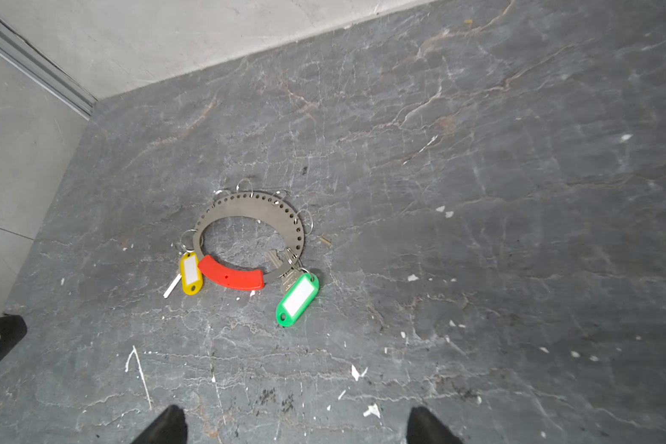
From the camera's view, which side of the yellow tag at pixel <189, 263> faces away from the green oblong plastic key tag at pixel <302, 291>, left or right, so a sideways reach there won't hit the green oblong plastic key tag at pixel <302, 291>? left
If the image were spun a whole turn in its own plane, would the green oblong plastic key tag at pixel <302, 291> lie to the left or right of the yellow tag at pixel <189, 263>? right
